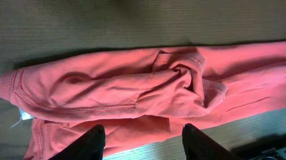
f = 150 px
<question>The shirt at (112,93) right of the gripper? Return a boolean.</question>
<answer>False</answer>
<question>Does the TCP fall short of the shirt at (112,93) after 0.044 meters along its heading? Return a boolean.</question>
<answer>True</answer>
